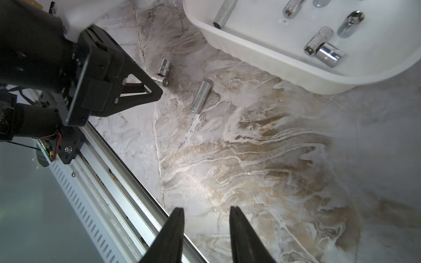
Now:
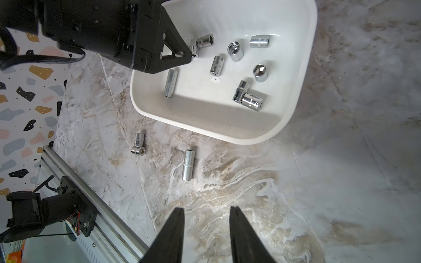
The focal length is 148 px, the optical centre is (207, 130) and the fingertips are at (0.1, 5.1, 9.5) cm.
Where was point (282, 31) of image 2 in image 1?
out of view
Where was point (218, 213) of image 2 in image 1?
[247, 168]
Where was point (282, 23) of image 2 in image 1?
out of view
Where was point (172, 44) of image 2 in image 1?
out of view
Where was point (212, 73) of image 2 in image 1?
[286, 11]
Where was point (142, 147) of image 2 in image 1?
[165, 78]
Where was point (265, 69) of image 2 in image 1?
[361, 19]
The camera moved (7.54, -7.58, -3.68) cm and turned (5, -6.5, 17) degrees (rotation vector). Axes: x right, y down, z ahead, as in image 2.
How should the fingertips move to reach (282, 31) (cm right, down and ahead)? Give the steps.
In image 1: out of view, so can't triangulate
Depth ≈ 20.0 cm
Right of the camera ≈ 10.2 cm
Down from the camera ≈ -12.6 cm
Offset = (right, down, depth) − fingertips = (10.2, -12.6, 20.0) − (0.1, 5.1, 9.5) = (10.1, -17.7, 10.5) cm
Between the fingers? no
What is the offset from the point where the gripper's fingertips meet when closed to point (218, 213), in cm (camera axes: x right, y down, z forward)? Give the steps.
In image 1: (247, 168)
Lens distortion: small
With the camera's turn undone = (247, 168) rotated by (-5, 6.5, -17) degrees = (279, 167)
Shift in x = 279 − 218 = 61 px
Pixels from centre = 279 − 207 = 72 px
Depth = (focal length × move right − pixels from centre × move ahead) / shift = (148 × 7.54 − 72 × (-3.68)) / 61 = (1115.92 − (-264.96)) / 61 = 1380.88 / 61 = 22.6 cm
Right of the camera ≈ 1.8 cm
Down from the camera ≈ 11.8 cm
Offset = (right, down, depth) − fingertips = (1.8, 11.8, 22.6) − (0.1, 5.1, 9.5) = (1.7, 6.7, 13.1) cm
Between the fingers? no
